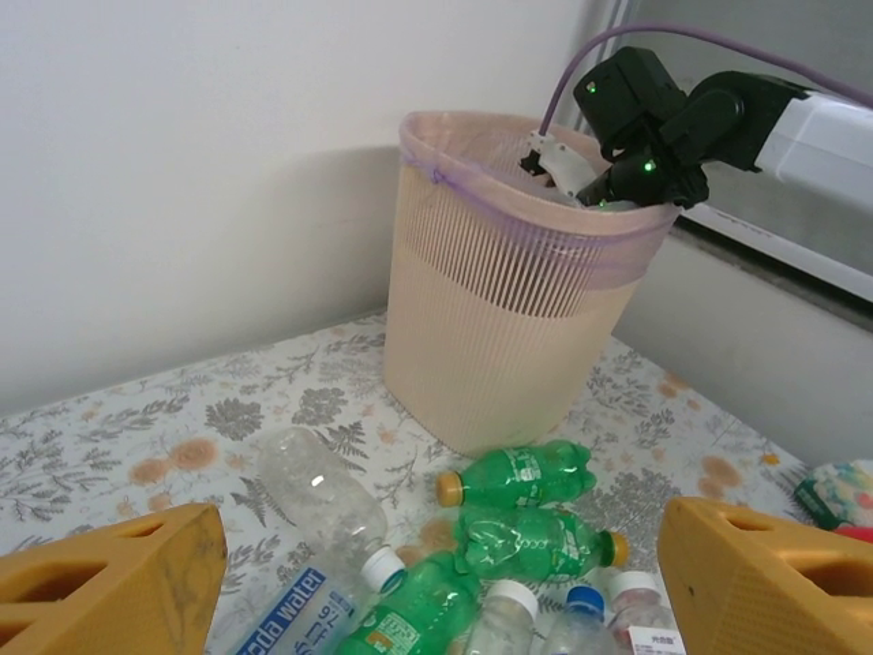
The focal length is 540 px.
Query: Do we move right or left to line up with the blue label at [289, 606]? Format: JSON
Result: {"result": "left"}
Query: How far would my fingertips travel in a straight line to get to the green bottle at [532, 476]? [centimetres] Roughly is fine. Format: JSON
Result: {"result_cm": 43}
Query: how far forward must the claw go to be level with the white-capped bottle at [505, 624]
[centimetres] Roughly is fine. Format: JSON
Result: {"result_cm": 19}
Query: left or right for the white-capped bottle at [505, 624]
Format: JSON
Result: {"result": "right"}
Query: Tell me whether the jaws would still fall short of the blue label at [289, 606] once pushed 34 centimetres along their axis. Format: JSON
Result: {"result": false}
